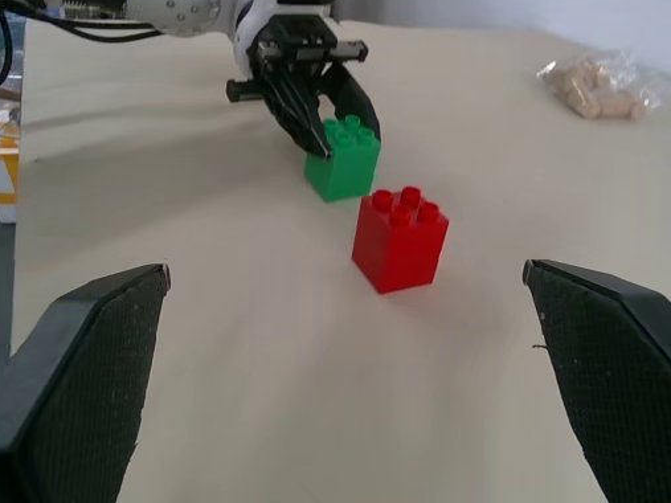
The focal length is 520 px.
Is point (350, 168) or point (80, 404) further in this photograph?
point (350, 168)

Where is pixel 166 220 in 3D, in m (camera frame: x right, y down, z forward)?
(-0.093, -0.017, 0.284)

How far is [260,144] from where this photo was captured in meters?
0.379

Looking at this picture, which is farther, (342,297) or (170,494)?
(342,297)

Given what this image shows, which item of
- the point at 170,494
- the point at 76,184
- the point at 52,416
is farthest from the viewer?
the point at 76,184

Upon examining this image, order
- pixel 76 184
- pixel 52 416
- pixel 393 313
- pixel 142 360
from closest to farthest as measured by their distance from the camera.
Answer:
pixel 52 416 < pixel 142 360 < pixel 393 313 < pixel 76 184

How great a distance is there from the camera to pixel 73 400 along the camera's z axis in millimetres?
64

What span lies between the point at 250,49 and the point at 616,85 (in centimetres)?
42.4

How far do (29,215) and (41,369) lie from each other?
9.89 inches

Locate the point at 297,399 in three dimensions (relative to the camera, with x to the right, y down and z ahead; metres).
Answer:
(-0.014, 0.054, 0.194)

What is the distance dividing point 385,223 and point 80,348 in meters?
0.178

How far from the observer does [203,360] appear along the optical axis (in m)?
0.204

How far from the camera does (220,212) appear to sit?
0.296m

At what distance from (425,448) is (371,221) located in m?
0.104

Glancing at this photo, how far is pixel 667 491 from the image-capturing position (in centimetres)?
6.6

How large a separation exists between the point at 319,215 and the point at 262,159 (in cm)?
7.8

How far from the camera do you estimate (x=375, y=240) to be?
0.798ft

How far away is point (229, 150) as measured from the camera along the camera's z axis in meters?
0.365

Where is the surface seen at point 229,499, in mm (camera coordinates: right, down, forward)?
(-32, 75, 159)

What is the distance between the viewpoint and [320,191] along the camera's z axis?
322 millimetres

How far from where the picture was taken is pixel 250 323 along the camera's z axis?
0.735ft

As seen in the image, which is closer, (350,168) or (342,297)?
(342,297)
